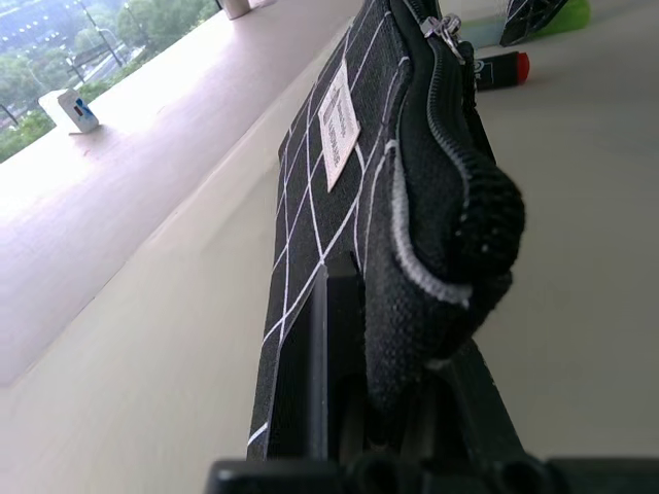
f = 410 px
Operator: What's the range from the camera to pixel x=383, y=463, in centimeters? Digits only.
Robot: 4.3
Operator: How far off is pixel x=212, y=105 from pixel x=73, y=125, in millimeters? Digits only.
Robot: 175
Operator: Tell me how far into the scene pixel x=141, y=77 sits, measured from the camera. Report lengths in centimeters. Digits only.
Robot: 55.8
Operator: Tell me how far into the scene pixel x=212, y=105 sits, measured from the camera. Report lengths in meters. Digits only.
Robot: 0.378
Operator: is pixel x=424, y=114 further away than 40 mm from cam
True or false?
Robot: true
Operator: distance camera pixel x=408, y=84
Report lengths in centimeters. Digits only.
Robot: 8.9
